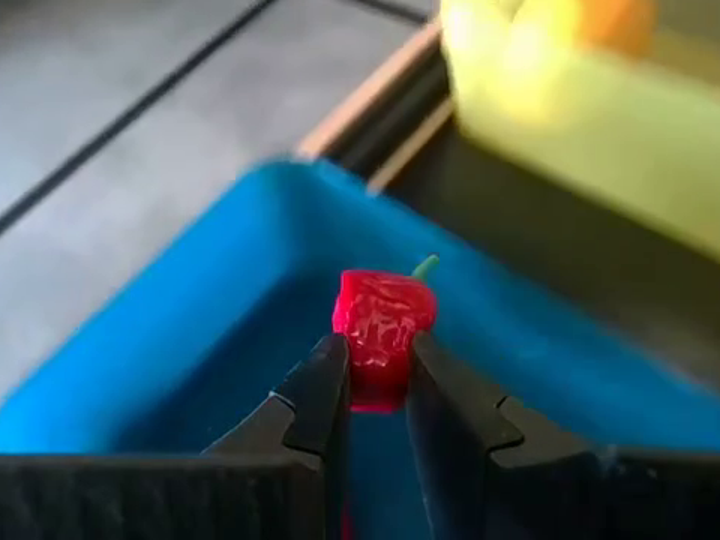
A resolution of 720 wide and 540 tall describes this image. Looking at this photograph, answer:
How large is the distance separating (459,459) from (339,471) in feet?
0.057

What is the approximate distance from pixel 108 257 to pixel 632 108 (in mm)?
1254

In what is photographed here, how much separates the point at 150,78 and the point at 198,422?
1.617 meters

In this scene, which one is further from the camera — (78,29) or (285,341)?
(78,29)

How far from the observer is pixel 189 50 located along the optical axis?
156.5cm

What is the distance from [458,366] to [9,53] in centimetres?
222.1

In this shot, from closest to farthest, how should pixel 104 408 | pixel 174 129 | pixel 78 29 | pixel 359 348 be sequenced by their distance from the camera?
pixel 359 348 → pixel 104 408 → pixel 174 129 → pixel 78 29

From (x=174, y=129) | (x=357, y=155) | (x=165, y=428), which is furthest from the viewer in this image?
(x=174, y=129)

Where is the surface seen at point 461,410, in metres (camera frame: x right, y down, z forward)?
(0.015, 0.020, 0.071)

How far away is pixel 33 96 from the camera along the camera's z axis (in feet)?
5.106

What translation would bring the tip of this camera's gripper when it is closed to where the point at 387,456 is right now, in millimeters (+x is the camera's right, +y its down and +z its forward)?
(5, 47, 64)

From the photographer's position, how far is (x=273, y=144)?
4.284 ft

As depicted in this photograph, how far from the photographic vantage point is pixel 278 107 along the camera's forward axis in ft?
4.523

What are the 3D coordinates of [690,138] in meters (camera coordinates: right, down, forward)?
(0.107, -0.042, 0.162)

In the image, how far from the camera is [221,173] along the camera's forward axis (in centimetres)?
128.0

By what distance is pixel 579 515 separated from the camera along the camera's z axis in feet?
0.142

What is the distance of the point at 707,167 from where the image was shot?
166 millimetres

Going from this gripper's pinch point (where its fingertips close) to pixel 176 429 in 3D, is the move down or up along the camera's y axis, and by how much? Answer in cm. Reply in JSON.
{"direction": "down", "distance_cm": 4.0}

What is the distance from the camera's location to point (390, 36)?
147.2 cm

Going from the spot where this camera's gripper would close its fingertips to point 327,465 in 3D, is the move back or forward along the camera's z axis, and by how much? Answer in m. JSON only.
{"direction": "back", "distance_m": 0.051}

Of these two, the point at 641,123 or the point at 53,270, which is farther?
the point at 53,270

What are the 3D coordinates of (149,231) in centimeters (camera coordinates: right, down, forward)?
(-53.8, -9.7, 121.1)

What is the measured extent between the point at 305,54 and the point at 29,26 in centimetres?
115.9

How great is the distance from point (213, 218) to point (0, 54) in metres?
2.148

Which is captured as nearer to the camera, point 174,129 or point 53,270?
point 53,270

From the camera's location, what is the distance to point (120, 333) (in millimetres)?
145

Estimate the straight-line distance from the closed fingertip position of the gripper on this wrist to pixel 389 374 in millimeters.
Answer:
11
